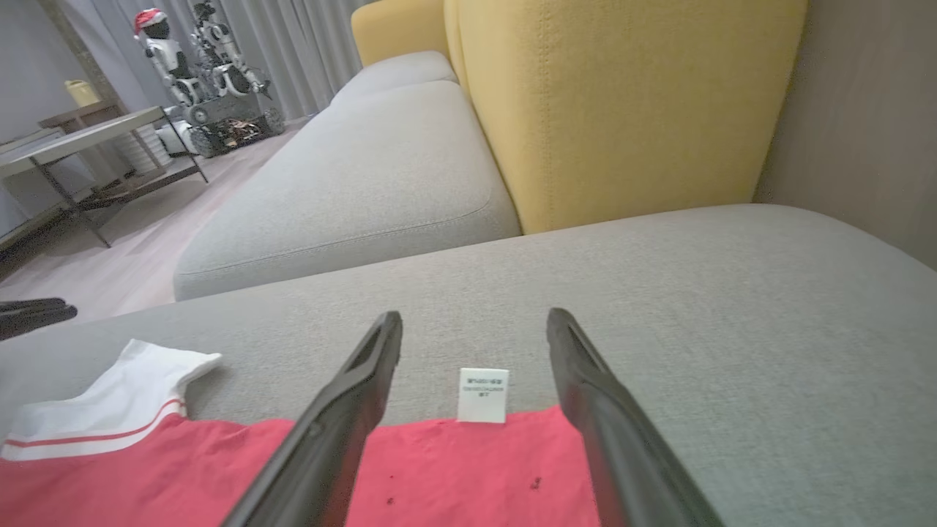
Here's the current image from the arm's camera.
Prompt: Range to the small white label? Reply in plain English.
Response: Estimated at 20.5 centimeters.

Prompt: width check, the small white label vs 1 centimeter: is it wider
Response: yes

